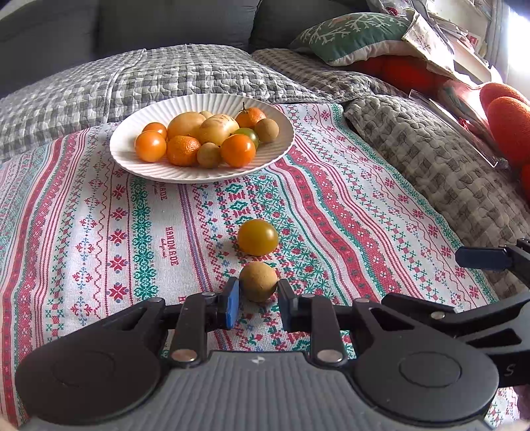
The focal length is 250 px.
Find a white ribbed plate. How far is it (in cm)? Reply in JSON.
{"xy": [132, 159], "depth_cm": 22.4}
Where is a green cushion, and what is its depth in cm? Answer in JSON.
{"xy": [351, 36], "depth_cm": 40.8}
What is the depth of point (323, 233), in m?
0.223
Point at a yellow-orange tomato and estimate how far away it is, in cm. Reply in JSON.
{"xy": [257, 237], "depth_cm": 18.9}
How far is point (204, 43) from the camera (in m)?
0.656
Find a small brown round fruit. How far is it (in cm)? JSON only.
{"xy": [258, 281], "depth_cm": 15.2}
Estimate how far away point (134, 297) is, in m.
0.162
